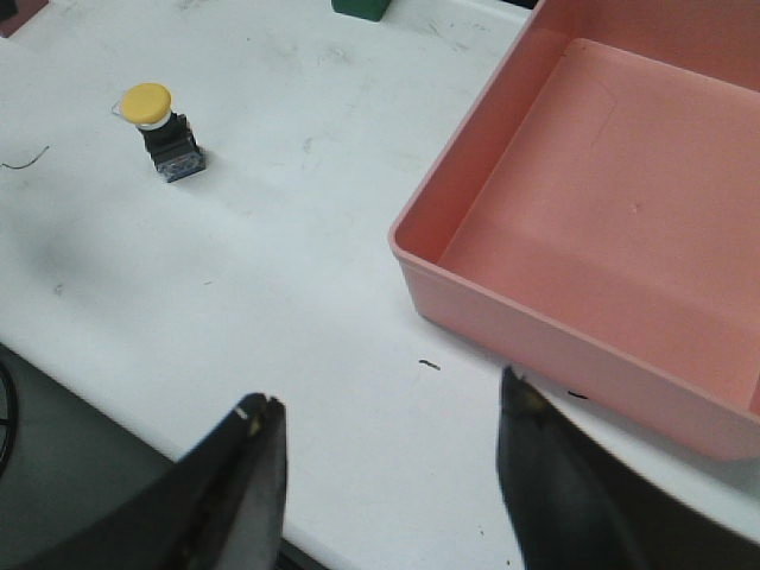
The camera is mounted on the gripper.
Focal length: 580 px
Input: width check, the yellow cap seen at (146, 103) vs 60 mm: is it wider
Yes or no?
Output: no
